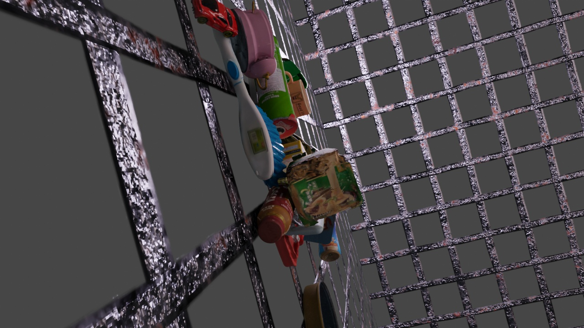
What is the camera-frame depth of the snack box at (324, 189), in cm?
77.7
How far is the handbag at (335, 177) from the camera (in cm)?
130.6
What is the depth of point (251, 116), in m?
0.724
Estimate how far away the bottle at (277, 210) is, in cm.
72.8
